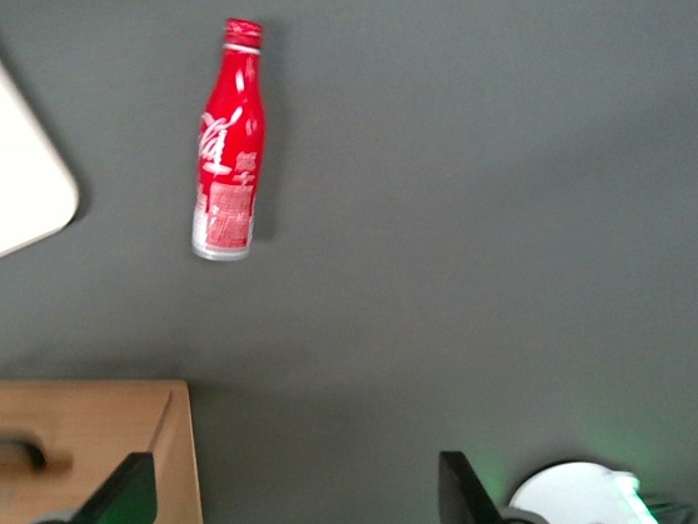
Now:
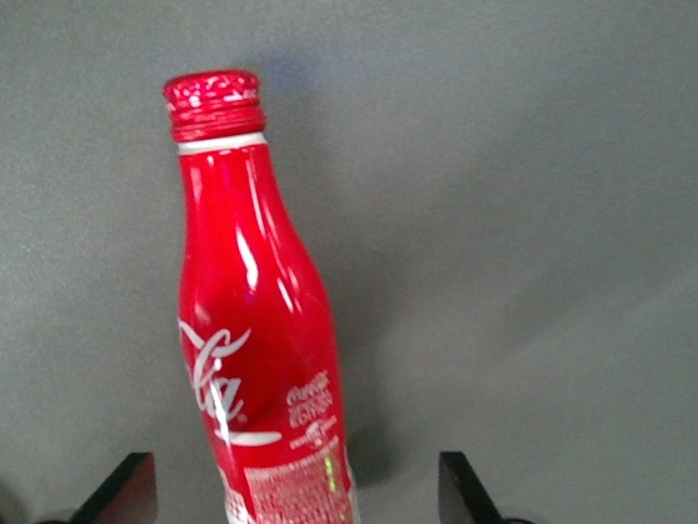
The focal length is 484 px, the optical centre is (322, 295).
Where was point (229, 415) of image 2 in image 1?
[213, 156]
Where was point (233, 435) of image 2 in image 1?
[212, 165]
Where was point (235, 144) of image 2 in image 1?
[247, 50]
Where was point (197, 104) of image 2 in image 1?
[237, 30]
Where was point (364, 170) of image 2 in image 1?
[298, 85]
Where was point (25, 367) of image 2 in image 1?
[117, 125]
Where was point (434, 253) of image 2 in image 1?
[320, 134]
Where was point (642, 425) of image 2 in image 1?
[398, 258]
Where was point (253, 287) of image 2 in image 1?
[238, 106]
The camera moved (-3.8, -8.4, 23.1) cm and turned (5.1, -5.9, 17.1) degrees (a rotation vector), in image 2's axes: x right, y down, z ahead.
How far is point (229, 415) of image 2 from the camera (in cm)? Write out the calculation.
Same point in image 1: (213, 156)
Lens distortion: small
Corrected for the turn = (213, 156) rotated by (-5.1, 5.9, -17.1) degrees = (237, 233)
Disparity in y = 233 − 415 = -182 px
Pixels from centre = 233 − 295 = -62 px
Depth = (focal length × move down − pixels from centre × move ahead) ÷ disparity = (484 × (-8.4) − (-62) × 23.1) ÷ (-182) = (-4065.6 − (-1432.2)) ÷ (-182) = -2633.4 ÷ (-182) = 14.5 cm
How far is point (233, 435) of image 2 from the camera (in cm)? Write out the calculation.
Same point in image 1: (212, 165)
Lens distortion: small
Corrected for the turn = (212, 165) rotated by (-5.1, 5.9, -17.1) degrees = (238, 241)
Disparity in y = 241 − 435 = -194 px
Pixels from centre = 241 − 295 = -54 px
Depth = (focal length × move down − pixels from centre × move ahead) ÷ disparity = (484 × (-8.4) − (-54) × 23.1) ÷ (-194) = (-4065.6 − (-1247.4)) ÷ (-194) = -2818.2 ÷ (-194) = 14.5 cm
